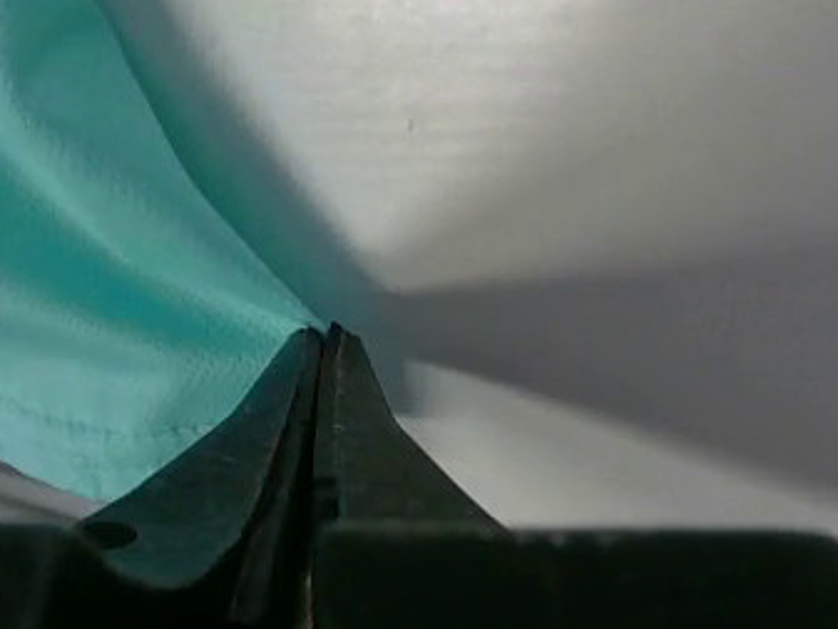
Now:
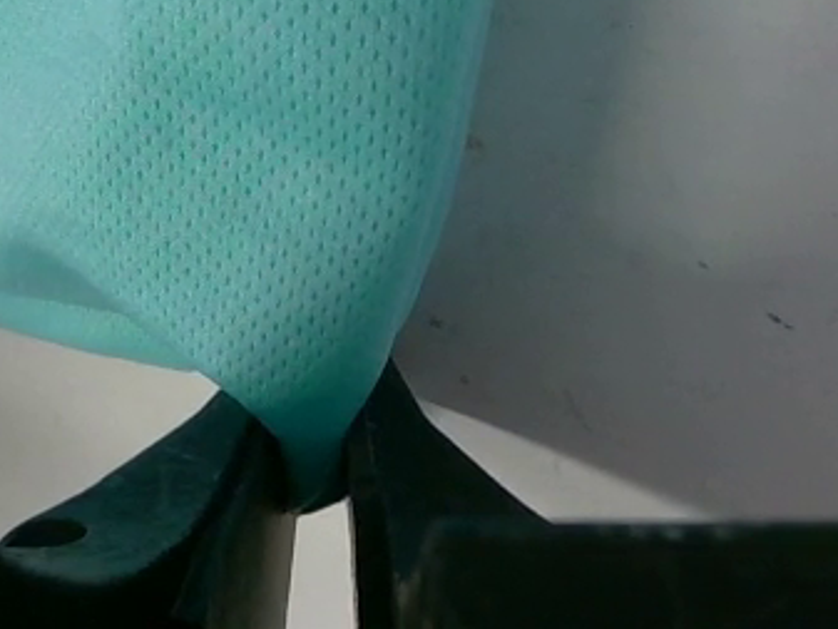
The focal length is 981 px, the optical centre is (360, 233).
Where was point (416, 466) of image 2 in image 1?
on the gripper
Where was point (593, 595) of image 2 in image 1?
on the gripper
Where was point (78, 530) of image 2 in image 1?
on the gripper
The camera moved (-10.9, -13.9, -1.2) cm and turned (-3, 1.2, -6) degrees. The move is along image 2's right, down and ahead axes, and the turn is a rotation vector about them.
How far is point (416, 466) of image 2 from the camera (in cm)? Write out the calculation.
Match in image 1: it moves with the camera, so can't triangulate
Estimated depth: about 9.2 cm
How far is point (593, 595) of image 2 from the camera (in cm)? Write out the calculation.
Match in image 1: it moves with the camera, so can't triangulate
Estimated depth: about 3.3 cm
